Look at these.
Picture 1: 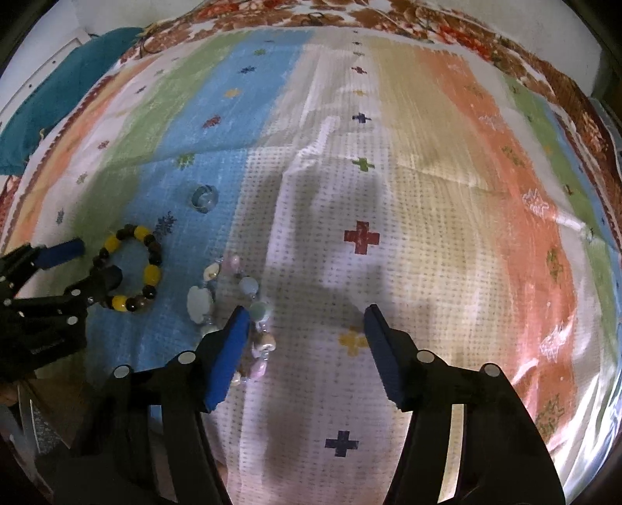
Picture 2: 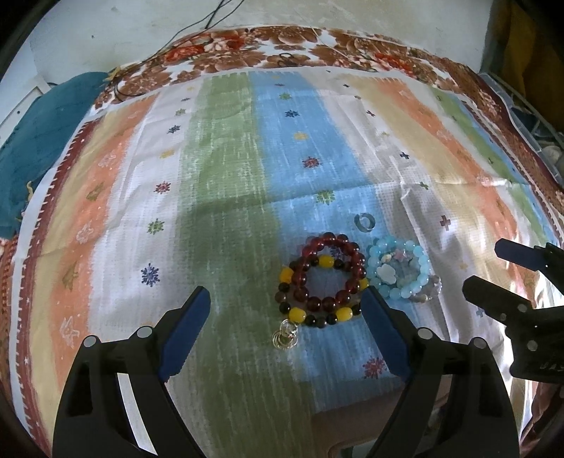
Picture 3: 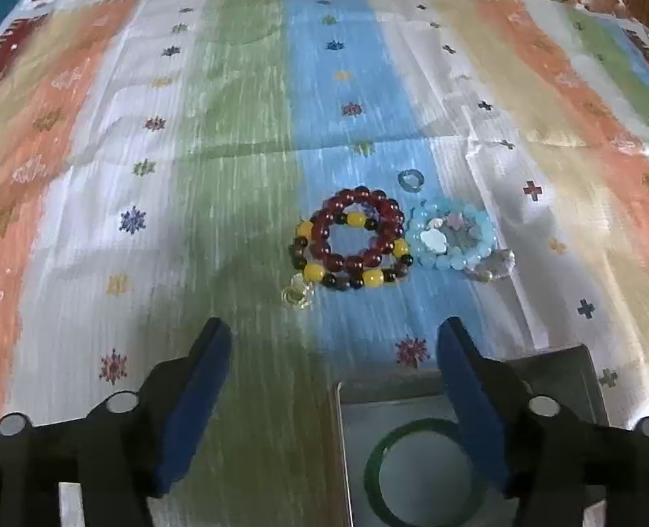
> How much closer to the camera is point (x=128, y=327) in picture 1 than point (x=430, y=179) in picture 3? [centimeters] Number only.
19.8
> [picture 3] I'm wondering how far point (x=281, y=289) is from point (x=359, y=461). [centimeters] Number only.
12.1
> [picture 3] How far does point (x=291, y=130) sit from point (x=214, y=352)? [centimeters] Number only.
27.6
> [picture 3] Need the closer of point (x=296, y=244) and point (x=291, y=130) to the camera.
point (x=296, y=244)
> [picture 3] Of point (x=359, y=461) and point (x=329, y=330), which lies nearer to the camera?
point (x=359, y=461)
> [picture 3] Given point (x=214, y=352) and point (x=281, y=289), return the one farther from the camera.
point (x=281, y=289)
